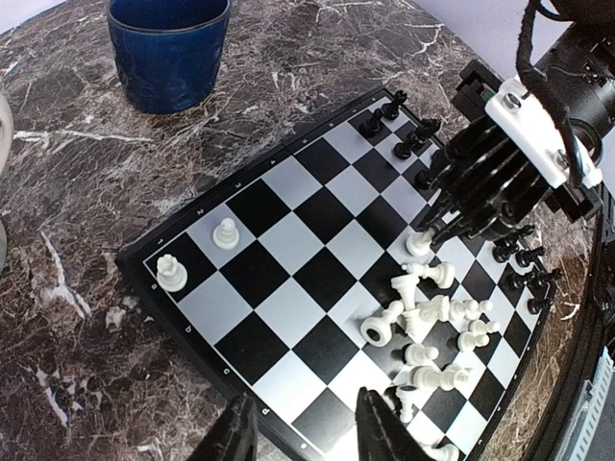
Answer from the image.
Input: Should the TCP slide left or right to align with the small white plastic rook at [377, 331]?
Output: Right
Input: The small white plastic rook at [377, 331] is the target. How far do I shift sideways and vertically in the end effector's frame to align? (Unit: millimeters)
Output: Right: 43 mm, down: 42 mm
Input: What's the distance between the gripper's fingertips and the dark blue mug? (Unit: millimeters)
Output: About 206 mm
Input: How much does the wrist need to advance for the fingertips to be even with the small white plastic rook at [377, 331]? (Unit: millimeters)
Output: About 83 mm
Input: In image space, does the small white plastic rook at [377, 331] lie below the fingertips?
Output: No
